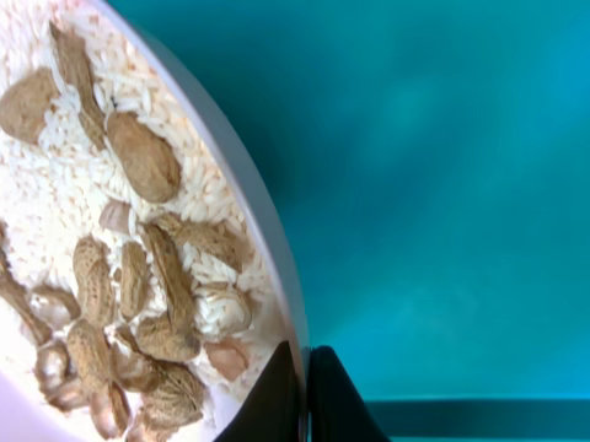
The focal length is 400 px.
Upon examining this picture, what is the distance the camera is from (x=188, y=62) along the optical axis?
0.643ft

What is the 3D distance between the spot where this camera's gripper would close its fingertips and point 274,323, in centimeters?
1.1

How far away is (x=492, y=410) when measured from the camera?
0.19m

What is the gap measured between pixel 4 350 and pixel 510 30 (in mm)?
215

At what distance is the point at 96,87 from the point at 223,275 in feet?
0.17

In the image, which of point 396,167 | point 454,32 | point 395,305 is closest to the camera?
point 454,32

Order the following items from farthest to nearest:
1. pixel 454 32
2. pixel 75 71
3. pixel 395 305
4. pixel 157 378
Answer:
1. pixel 395 305
2. pixel 454 32
3. pixel 157 378
4. pixel 75 71

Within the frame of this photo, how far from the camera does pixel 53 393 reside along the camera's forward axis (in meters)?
0.14

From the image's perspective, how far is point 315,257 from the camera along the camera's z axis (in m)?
0.20

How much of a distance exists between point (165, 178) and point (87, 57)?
3.2 centimetres

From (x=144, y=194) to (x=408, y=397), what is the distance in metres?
0.18

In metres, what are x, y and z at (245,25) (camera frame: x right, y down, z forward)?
(-0.022, -0.089, 0.181)

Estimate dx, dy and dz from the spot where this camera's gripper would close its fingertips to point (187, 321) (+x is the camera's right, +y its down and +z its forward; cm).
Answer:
(-3.0, -0.8, 1.0)

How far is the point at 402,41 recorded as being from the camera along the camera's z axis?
161 millimetres

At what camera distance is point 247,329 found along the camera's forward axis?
10.0 cm

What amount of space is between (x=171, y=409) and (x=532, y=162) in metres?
0.16

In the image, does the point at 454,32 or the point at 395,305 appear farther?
the point at 395,305

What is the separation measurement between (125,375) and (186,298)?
0.04 m

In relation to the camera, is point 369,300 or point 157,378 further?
point 369,300

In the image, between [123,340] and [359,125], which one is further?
[359,125]

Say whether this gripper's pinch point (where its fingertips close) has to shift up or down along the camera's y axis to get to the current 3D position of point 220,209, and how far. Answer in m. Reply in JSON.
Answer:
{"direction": "up", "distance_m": 0.037}

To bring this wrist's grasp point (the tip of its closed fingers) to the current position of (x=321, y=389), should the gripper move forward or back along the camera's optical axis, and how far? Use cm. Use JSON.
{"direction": "back", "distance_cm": 2.5}

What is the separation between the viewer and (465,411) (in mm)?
196

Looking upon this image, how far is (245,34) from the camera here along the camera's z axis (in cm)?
18.3

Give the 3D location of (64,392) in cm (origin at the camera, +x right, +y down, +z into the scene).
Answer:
(-7.7, 5.7, 13.4)

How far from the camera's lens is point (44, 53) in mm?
96

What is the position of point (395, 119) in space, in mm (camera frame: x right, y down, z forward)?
(43, -44, 171)
